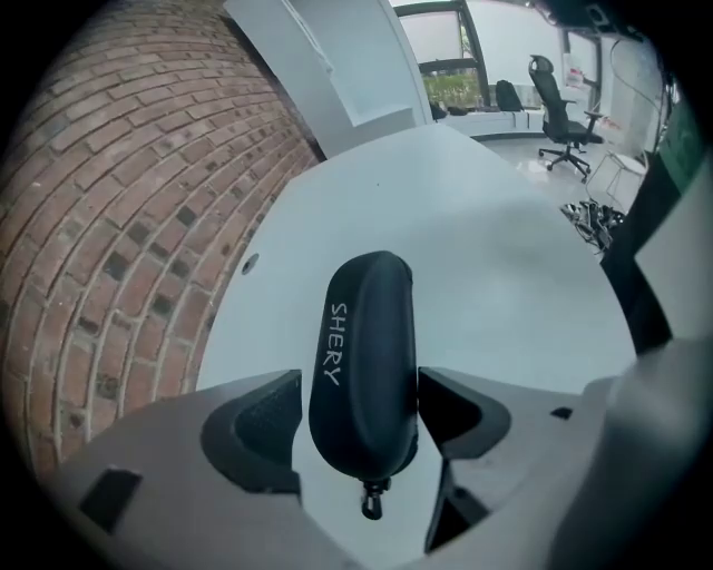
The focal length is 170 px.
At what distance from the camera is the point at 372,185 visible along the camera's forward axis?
0.30 m

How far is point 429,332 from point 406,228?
0.13m

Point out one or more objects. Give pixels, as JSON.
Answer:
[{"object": "case", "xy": [363, 357]}, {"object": "office chair", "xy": [563, 110]}]

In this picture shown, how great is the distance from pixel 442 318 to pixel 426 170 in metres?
0.28

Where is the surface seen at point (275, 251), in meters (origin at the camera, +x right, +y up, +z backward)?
(-0.168, 0.067, -0.317)

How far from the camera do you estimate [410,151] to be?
33.0 cm

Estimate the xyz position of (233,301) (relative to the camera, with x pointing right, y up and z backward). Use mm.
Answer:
(-256, -35, -296)

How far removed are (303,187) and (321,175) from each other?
6.7 centimetres

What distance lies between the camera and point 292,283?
0.24 m

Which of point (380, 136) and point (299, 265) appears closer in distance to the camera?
point (299, 265)

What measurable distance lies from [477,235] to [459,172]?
15.5 cm

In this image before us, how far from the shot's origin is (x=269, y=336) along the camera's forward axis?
207 millimetres

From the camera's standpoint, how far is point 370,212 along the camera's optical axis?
0.26 m

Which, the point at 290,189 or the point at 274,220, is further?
the point at 290,189

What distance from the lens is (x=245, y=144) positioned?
1.384 feet

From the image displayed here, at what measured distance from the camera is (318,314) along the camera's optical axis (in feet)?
0.63

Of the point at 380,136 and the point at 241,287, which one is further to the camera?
the point at 380,136

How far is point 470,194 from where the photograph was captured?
0.19m
